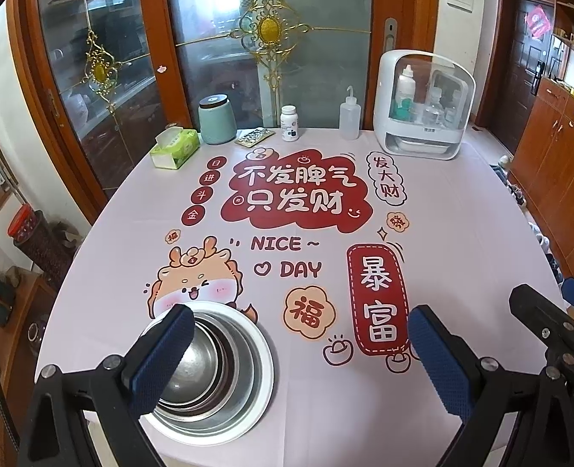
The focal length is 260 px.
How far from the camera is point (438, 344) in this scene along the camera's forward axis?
78mm

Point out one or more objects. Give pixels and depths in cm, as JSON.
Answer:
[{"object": "teal jar", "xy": [217, 119], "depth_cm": 70.8}, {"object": "pink printed tablecloth", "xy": [450, 218], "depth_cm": 51.2}, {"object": "white plate", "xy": [264, 384], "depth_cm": 31.1}, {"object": "green tissue box", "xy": [174, 148], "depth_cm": 67.1}, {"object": "white bottle case", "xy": [422, 107], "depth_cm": 58.3}, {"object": "pill bottle", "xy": [289, 124], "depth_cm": 70.3}]

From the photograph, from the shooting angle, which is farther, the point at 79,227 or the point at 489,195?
the point at 79,227

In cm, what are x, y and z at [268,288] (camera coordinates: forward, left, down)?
(43.3, 3.1, 9.2)

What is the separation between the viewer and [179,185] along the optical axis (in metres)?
0.644

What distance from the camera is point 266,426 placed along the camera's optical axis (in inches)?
11.26

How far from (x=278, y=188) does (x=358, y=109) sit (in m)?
0.344

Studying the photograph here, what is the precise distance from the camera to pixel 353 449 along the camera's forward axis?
0.835 ft

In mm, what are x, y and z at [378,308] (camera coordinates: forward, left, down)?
(394, -147, 122)

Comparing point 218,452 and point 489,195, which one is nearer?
point 218,452

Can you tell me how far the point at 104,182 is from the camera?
3.718 ft

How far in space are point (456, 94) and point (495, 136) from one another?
9.556ft

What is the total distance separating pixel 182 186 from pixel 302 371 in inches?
20.84

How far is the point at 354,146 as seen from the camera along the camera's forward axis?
717 millimetres

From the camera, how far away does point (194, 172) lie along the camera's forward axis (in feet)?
2.210

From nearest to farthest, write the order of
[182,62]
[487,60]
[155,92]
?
[182,62]
[155,92]
[487,60]

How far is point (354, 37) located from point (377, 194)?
0.486 m

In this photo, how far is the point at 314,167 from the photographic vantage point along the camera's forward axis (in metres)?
0.652
